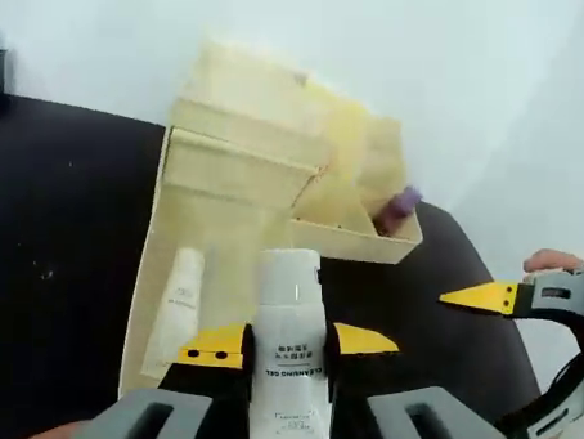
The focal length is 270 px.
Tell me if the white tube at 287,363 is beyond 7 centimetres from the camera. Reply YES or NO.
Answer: YES.
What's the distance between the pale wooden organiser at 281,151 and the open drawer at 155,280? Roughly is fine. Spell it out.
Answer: Fourteen centimetres.
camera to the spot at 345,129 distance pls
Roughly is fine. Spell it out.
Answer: Thirty-four centimetres.
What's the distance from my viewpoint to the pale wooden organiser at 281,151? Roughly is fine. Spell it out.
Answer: Twenty-one centimetres.
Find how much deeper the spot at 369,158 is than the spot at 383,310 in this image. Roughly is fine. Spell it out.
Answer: Eight centimetres.
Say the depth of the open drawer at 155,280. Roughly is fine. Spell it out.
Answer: Nineteen centimetres.
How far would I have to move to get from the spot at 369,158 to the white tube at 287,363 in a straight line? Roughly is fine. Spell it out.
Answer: Thirty-six centimetres.
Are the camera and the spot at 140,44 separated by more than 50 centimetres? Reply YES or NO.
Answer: NO.
